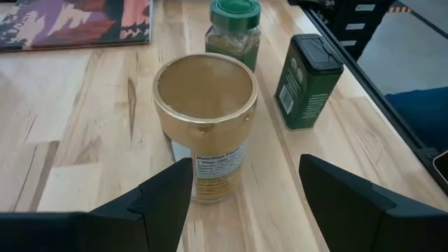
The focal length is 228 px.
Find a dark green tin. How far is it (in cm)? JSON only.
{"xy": [307, 80], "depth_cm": 20.1}
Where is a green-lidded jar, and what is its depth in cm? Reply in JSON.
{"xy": [234, 28], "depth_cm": 19.1}
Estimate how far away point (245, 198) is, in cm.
20.0
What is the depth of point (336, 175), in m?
0.082
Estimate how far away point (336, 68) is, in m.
0.189
